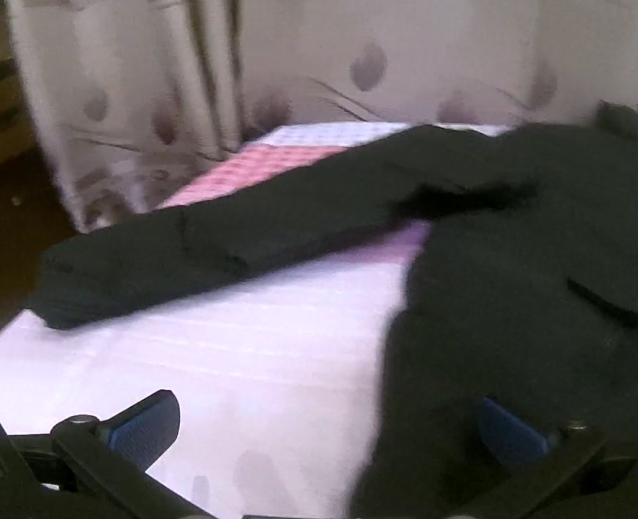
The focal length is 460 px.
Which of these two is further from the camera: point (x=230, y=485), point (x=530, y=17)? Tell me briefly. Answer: For point (x=230, y=485) versus point (x=530, y=17), the deeper object is point (x=530, y=17).
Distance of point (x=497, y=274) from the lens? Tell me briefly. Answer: In camera coordinates, point (x=497, y=274) has a depth of 0.256m.
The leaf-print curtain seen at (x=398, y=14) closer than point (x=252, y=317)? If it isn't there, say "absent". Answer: No
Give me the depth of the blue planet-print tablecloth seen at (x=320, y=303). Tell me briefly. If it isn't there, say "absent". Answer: absent
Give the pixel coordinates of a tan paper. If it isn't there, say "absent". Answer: absent
